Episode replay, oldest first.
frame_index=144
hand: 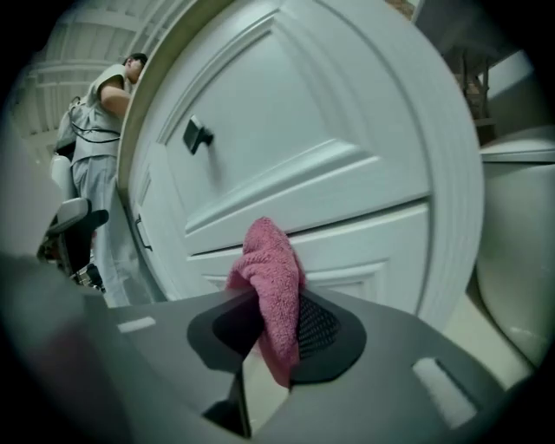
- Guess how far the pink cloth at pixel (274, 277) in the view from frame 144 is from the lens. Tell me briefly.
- It's roughly 8.5 centimeters from the lens.
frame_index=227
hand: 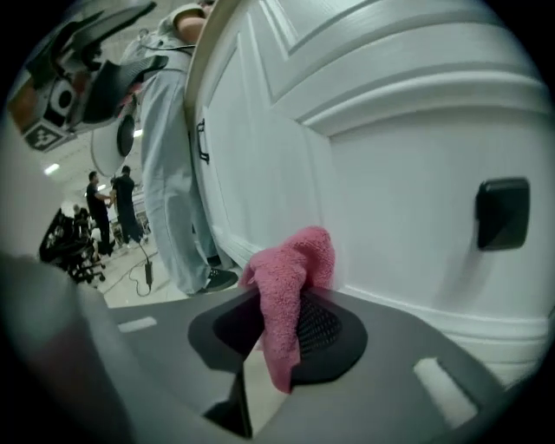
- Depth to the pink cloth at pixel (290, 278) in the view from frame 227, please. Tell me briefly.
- Approximately 8.5 centimeters.
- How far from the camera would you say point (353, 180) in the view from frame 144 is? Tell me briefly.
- About 7.1 centimeters from the camera.
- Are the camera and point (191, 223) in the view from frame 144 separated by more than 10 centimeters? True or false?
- true
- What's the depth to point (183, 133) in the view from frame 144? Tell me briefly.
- About 12.1 centimeters from the camera.
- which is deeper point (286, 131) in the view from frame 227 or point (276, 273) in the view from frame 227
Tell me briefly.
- Point (286, 131) in the view from frame 227 is the more distant one.
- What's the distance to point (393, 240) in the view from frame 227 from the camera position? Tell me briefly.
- It's about 7.1 centimeters away.
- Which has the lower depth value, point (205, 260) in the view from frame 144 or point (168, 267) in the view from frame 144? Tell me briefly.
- Point (205, 260) in the view from frame 144 sits closer.
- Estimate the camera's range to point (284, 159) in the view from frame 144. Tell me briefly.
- That's 8.8 centimeters.
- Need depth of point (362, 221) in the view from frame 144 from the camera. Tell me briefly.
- Maybe 7.8 centimeters.
